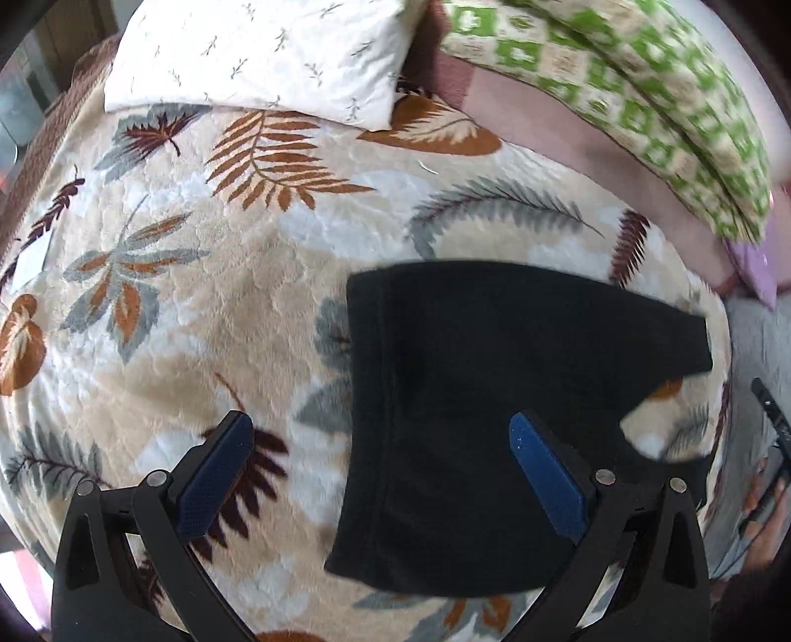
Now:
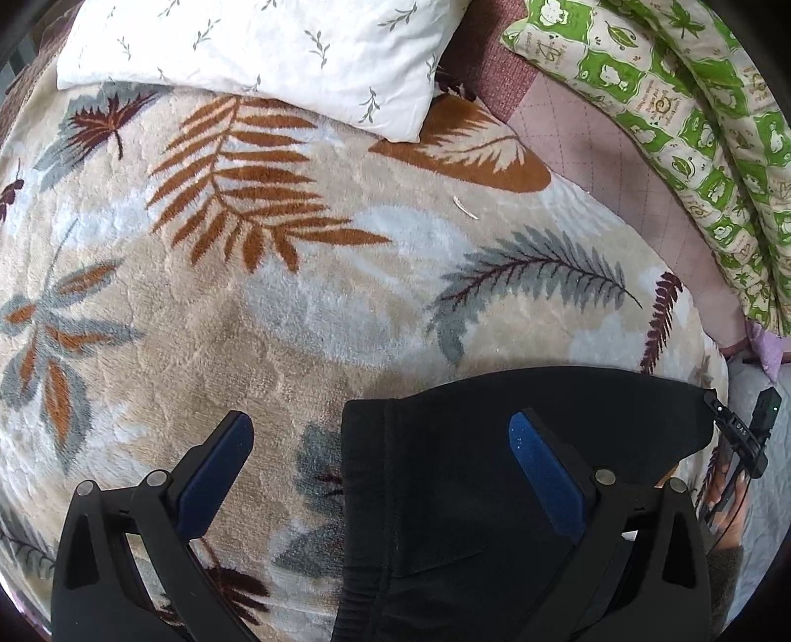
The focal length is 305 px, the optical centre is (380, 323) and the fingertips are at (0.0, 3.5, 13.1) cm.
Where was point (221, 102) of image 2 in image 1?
[251, 115]
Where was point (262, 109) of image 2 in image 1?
[281, 118]
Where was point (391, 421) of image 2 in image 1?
[383, 303]
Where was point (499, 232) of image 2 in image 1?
[455, 181]
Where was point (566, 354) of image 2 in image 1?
[525, 260]
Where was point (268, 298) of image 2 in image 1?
[296, 224]
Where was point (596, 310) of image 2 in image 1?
[551, 232]
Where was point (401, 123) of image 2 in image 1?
[376, 117]
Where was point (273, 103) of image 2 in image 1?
[288, 114]
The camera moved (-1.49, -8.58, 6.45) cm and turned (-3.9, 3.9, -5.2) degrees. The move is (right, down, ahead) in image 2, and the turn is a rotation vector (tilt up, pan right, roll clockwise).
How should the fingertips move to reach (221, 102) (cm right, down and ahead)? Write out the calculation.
Match in image 1: (251, 115)
Lens distortion: too large to triangulate
Depth by eye ≈ 15.3 cm
Right of the camera ≈ -11.4 cm
Down from the camera ≈ -15.9 cm
Offset = (right, down, depth) - fingertips = (-11.4, -15.9, 15.3) - (0.0, 3.5, 13.1) = (-11.4, -19.4, 2.2) cm
Between the fingers? no
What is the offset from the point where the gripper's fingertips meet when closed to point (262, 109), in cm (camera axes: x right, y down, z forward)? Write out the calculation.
Match in image 1: (281, 118)
Lens distortion: too large to triangulate
Depth by eye ≈ 16.1 cm
Right of the camera ≈ -8.2 cm
Down from the camera ≈ -14.9 cm
Offset = (right, down, depth) - fingertips = (-8.2, -14.9, 16.1) - (0.0, 3.5, 13.1) = (-8.2, -18.4, 3.0) cm
Between the fingers? no
